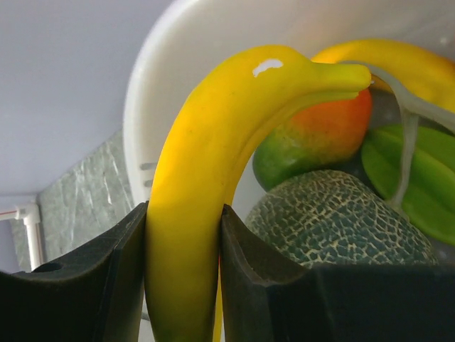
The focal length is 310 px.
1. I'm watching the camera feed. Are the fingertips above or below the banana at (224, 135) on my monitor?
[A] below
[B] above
[A] below
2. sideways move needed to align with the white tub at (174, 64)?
left by 0.9 centimetres
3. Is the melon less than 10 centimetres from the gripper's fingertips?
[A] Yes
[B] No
[A] Yes
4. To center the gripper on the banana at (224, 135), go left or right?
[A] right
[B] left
[A] right
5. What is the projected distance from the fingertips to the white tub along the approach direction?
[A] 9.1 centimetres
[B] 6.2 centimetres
[A] 9.1 centimetres
